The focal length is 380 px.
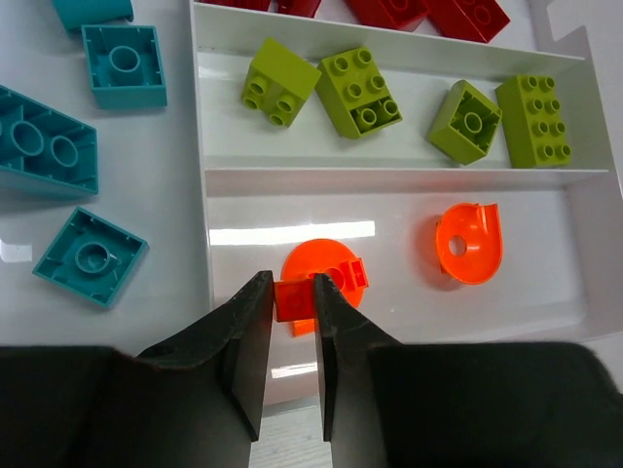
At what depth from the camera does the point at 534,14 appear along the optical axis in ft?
0.957

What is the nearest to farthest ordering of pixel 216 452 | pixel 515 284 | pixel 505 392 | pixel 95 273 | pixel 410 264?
pixel 505 392 → pixel 216 452 → pixel 95 273 → pixel 410 264 → pixel 515 284

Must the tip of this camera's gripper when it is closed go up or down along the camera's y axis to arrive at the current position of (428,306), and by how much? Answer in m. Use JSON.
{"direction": "down", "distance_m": 0.024}

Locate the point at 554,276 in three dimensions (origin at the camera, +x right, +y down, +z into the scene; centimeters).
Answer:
(16.7, 2.6, 26.1)

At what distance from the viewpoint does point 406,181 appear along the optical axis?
21.8 cm

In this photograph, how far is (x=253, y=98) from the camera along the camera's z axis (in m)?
0.195

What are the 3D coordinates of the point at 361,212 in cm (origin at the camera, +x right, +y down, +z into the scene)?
(2.8, -1.6, 22.2)

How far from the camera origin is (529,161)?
0.823 ft

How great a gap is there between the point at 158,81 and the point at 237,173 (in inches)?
2.35

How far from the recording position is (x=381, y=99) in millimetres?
215

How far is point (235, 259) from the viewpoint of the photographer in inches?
7.66

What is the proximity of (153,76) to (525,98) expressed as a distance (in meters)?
0.230

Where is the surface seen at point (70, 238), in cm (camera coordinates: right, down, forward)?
(-10.0, 0.0, 15.6)

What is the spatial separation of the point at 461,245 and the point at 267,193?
0.122 meters

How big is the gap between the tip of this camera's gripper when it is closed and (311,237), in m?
0.062

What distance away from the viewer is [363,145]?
0.748 ft

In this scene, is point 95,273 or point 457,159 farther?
point 457,159

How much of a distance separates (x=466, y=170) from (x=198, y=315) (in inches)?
6.40

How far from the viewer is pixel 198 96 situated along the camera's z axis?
16.4cm

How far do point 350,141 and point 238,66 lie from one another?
0.249 feet

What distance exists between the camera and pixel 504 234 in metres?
0.253

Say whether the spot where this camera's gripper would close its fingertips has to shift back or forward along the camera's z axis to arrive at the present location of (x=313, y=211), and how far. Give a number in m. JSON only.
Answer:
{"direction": "forward", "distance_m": 0.063}

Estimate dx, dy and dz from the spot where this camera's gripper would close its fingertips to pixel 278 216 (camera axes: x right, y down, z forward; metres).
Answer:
(-0.013, -0.028, 0.056)

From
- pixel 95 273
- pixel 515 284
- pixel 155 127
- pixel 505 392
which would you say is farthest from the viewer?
pixel 515 284

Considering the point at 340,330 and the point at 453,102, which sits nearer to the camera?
the point at 340,330

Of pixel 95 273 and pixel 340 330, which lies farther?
pixel 95 273

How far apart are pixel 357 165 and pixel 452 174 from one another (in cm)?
5.4
